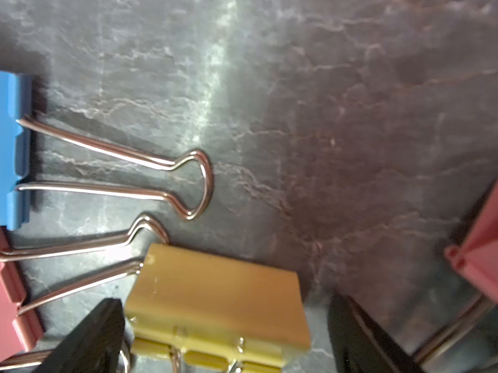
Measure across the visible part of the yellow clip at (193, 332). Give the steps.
Actual size: about 4.8 cm
Endpoints: (127, 319), (297, 353)
Size in the image = sqrt((297 - 127)^2 + (353 - 319)^2) = 173 px
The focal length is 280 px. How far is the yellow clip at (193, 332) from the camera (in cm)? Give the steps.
Distance = focal length * actual size / size in the image = 280 * 4.8 / 173 = 7.8 cm
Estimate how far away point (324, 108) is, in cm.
8.7
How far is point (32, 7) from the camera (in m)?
0.097
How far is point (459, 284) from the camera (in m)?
0.089
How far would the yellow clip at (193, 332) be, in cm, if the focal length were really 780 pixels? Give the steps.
Distance = focal length * actual size / size in the image = 780 * 4.8 / 173 = 21.6 cm
